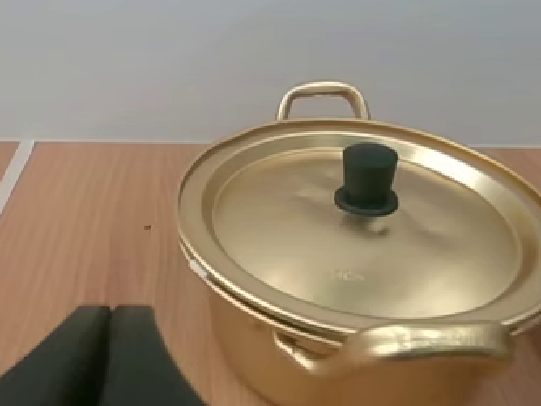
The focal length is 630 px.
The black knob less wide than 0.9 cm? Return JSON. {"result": false}
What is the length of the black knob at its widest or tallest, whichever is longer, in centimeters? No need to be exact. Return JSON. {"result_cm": 3}
